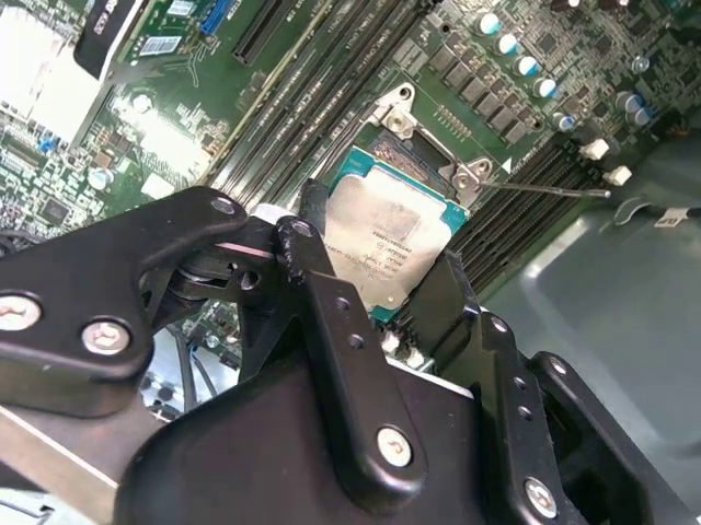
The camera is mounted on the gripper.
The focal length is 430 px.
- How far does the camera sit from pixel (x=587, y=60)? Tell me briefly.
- It's roughly 0.20 m from the lens.
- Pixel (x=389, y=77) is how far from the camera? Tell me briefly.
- Roughly 0.20 m from the viewpoint.
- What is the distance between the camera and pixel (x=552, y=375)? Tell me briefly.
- Approximately 0.11 m.
